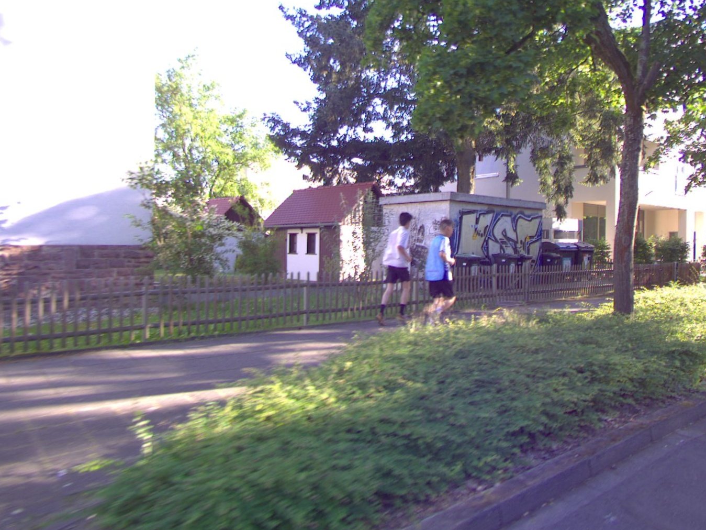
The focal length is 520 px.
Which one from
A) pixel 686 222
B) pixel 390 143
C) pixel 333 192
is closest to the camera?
pixel 333 192

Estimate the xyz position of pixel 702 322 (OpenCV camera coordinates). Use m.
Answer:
(4.65, 0.74, 6.70)

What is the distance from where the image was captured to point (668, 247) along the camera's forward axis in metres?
18.6

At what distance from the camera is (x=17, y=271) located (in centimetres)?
937

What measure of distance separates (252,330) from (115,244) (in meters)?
4.40

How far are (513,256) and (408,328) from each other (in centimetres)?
815

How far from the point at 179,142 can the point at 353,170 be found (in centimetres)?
1929

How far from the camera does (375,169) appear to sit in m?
25.0

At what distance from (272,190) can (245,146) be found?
7.89m

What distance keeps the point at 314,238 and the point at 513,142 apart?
10170 millimetres

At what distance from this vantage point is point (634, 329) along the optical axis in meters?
5.80

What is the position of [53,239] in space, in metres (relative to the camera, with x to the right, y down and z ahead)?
(-5.46, -0.46, 9.77)

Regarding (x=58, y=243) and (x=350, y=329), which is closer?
(x=350, y=329)

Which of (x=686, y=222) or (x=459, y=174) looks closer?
(x=459, y=174)

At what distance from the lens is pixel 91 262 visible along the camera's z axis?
1020cm

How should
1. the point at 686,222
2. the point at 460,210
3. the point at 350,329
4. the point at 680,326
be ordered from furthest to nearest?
the point at 686,222, the point at 460,210, the point at 350,329, the point at 680,326

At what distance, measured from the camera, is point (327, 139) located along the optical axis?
64.8 ft

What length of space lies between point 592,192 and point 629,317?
20280mm

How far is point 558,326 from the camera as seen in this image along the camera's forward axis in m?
6.06

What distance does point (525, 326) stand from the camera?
20.1ft

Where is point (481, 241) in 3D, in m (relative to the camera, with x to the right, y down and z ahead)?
(3.90, -0.68, 15.54)

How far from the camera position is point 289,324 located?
890cm

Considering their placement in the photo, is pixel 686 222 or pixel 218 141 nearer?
pixel 686 222
